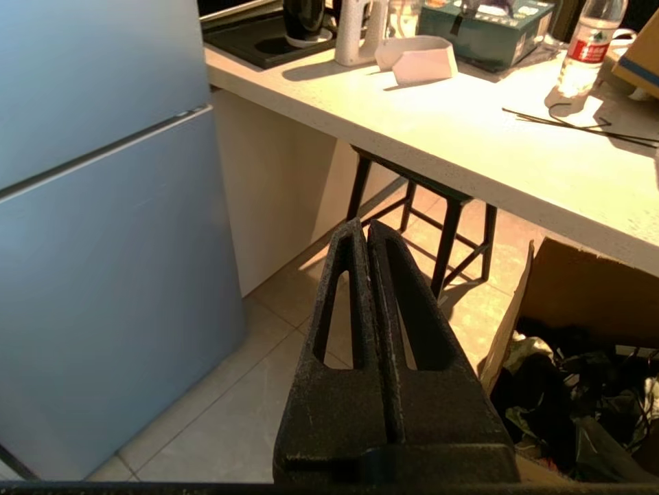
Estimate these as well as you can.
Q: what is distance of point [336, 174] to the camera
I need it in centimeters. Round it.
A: 146 cm
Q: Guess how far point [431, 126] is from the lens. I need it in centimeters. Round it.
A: 70 cm
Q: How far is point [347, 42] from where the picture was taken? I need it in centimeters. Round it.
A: 84 cm
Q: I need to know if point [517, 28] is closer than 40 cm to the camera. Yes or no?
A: no
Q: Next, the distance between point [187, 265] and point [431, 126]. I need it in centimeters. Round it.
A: 61 cm
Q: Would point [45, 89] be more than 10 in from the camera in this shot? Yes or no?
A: yes
